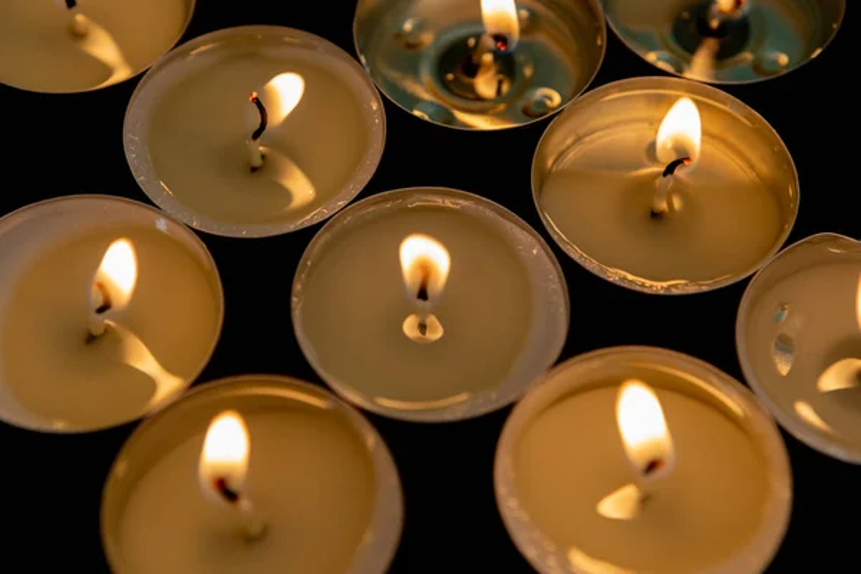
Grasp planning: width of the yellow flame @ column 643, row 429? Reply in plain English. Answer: It measures about 0.6 centimetres.
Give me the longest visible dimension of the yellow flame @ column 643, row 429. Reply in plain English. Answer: It measures roughly 1.3 centimetres.
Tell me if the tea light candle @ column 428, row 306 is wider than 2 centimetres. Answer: Yes.
